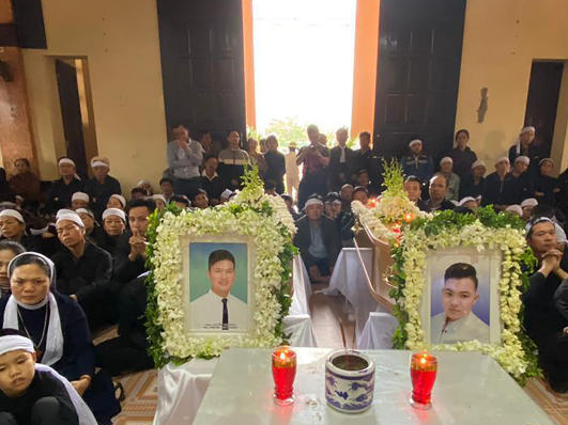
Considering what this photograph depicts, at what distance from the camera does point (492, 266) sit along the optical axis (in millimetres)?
2583

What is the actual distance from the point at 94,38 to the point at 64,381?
7852 millimetres

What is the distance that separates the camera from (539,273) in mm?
3631

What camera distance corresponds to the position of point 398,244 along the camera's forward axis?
2.82 metres

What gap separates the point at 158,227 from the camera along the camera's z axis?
8.98 ft

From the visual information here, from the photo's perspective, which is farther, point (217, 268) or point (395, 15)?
point (395, 15)

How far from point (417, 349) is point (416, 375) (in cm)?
64

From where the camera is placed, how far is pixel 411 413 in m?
1.79

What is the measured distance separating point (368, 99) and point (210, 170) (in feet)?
21.7

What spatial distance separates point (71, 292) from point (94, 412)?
1.29m

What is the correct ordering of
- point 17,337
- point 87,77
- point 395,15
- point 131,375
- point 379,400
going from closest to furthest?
point 379,400 < point 17,337 < point 131,375 < point 395,15 < point 87,77

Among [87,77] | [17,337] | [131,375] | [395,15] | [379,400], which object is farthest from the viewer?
[87,77]

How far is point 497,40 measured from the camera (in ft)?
29.1

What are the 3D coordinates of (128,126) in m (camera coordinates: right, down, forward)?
(-2.93, -1.58, 9.33)

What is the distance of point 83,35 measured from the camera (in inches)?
358

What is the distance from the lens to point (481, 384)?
6.60 feet

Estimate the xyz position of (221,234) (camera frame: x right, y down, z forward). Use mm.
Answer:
(-346, 137, 2704)

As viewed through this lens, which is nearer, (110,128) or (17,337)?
(17,337)

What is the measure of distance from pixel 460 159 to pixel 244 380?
750 cm

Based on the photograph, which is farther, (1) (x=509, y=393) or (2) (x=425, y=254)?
(2) (x=425, y=254)

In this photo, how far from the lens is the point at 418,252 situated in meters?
2.57

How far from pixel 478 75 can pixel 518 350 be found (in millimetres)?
7647

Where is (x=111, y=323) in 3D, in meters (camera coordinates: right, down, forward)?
(-1.78, 1.17, 4.89)
